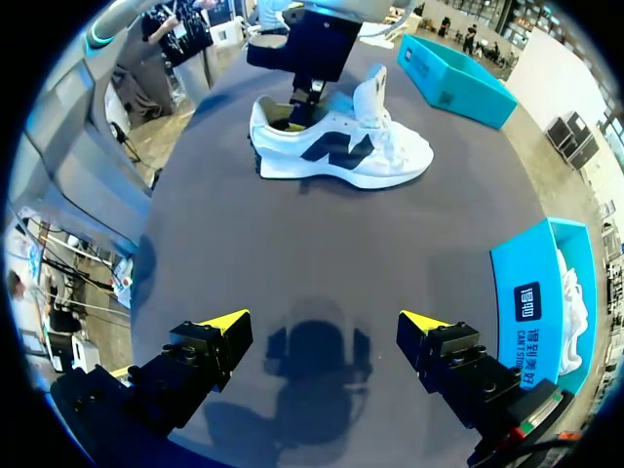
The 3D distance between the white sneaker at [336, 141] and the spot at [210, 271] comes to 25 cm.
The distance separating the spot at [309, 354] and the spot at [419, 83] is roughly 71 cm.
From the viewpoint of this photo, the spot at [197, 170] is 32 cm away.
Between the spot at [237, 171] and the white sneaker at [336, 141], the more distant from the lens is the spot at [237, 171].
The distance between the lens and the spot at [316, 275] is 26 cm.
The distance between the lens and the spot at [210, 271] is 26 cm.
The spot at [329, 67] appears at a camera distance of 16 cm.
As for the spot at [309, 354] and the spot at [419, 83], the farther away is the spot at [419, 83].
